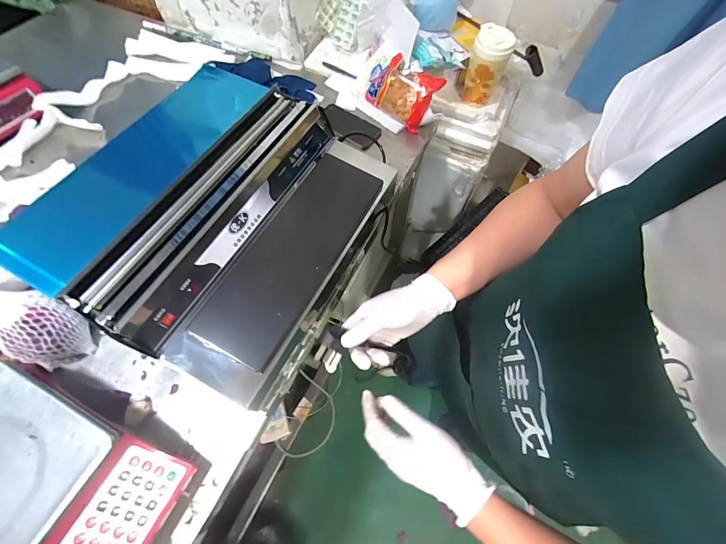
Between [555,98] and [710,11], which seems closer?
[710,11]

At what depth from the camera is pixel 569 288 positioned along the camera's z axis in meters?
0.253

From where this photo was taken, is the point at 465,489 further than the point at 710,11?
No

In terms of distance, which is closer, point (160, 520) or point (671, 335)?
point (671, 335)

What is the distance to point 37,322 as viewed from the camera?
1.584 feet

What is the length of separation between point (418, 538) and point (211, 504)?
887 mm

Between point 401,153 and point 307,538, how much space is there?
1230mm

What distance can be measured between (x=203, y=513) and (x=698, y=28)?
138.5cm

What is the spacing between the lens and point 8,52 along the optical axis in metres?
0.977

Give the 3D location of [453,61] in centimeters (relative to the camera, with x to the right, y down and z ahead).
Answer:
(20.0, -46.5, 70.6)

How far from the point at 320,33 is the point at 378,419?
1.025 metres

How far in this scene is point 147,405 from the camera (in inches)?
19.86

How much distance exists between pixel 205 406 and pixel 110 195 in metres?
0.398

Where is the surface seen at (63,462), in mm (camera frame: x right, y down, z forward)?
(-360, 229, 384)

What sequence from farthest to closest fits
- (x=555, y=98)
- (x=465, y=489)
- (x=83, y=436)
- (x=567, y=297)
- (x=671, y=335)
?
(x=555, y=98)
(x=83, y=436)
(x=465, y=489)
(x=567, y=297)
(x=671, y=335)

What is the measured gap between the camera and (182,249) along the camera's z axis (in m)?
0.465

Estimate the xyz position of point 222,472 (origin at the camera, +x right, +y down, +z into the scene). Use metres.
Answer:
(-0.210, 0.299, 0.477)

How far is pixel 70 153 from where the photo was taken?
79.7 cm

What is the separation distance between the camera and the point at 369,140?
735mm

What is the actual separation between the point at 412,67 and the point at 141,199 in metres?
0.644

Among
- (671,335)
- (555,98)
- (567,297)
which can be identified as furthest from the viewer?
(555,98)

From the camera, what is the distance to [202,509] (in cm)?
45.3

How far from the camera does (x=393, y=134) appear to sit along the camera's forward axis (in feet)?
2.534
